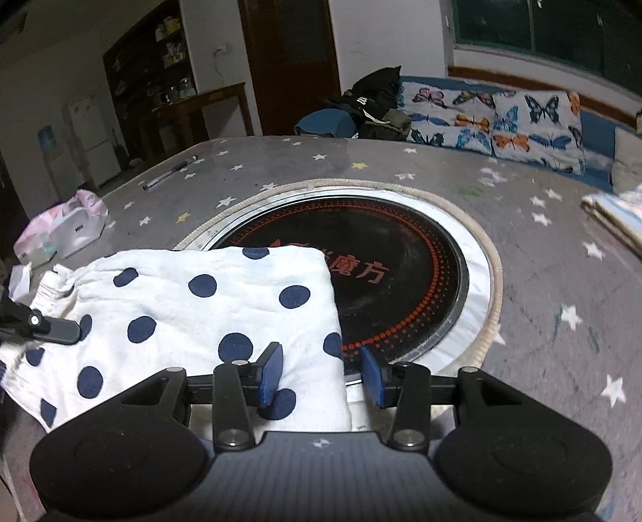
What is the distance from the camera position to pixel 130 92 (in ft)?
9.955

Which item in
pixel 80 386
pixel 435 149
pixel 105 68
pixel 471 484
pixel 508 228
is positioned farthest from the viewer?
pixel 105 68

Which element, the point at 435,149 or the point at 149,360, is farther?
the point at 435,149

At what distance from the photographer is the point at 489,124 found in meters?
1.301

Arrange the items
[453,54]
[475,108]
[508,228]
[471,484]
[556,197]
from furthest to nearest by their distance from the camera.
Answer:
[453,54], [475,108], [556,197], [508,228], [471,484]

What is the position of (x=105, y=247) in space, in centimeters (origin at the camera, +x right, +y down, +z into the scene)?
(-29.7, -4.1, 33.3)

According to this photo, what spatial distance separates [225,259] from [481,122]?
1697 mm

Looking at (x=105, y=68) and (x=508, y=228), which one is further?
(x=105, y=68)

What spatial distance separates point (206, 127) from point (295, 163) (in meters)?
2.971

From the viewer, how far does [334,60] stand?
1.745m

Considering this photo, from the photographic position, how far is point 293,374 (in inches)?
5.50

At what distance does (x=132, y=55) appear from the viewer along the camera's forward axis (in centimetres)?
260.1

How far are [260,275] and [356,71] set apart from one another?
2.156 metres

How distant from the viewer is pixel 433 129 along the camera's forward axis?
140.5 cm

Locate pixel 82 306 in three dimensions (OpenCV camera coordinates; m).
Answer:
(-0.175, 0.021, 0.167)

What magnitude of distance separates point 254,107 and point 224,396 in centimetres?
281.0

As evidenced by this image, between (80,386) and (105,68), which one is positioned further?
(105,68)

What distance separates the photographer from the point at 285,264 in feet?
0.695

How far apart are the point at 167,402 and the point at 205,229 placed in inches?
11.29

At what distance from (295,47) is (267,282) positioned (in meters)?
2.597

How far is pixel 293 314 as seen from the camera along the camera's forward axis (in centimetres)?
16.7

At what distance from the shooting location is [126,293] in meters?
0.156

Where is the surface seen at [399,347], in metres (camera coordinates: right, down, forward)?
(0.049, 0.043, 0.176)
